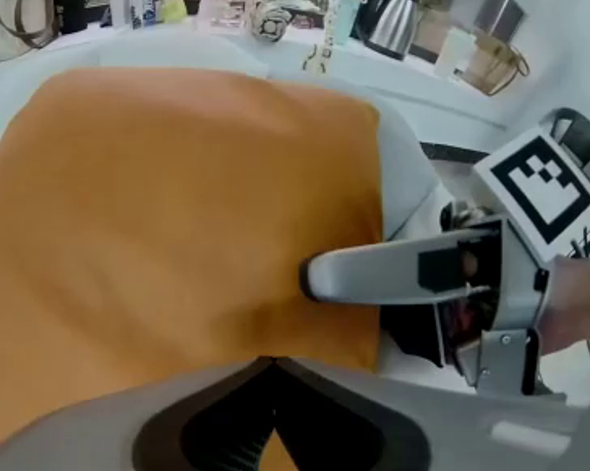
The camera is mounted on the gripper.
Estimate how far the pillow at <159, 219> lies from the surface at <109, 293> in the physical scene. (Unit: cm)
Approximately 5.1 cm.

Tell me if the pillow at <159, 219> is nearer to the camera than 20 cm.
yes

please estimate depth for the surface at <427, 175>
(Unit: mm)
Depth: 299 mm.

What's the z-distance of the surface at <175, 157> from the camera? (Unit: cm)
The surface at <175, 157> sits about 14.5 cm away.

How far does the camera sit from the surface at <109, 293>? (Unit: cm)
The depth is 10.9 cm.

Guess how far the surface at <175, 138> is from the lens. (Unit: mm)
Somewhere near 150 mm.

